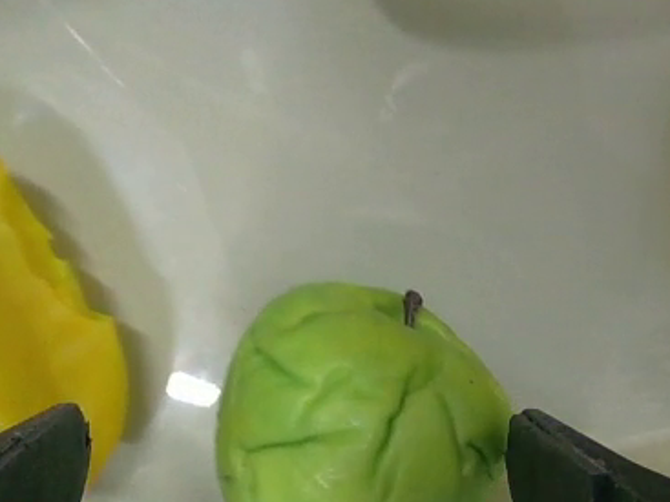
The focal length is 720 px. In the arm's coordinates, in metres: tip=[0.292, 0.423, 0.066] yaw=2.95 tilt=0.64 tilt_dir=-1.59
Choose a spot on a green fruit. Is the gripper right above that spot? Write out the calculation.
Green fruit: pixel (366, 424)
Spot straight below the gripper: (309, 413)
Offset right in the image ~ 0.012 m
Offset up in the image ~ 0.002 m
Image right, in the arm's axes = (cos(yaw), sin(yaw)) = (cos(2.95), sin(2.95)) = (-0.982, 0.190)
Image up, in the arm's axes = (-sin(yaw), cos(yaw)) = (-0.190, -0.982)
Move = offset right * image right + offset up * image up = 0.012 * (-0.982, 0.190) + 0.002 * (-0.190, -0.982) = (-0.012, 0.000) m
New position = tip + move = (0.292, 0.423) + (-0.012, 0.000) = (0.280, 0.423) m
Length of the move = sqrt((-0.012)**2 + 0.000**2) = 0.012 m
Lined up (within 0.02 m)? 0.012 < 0.02, so yes
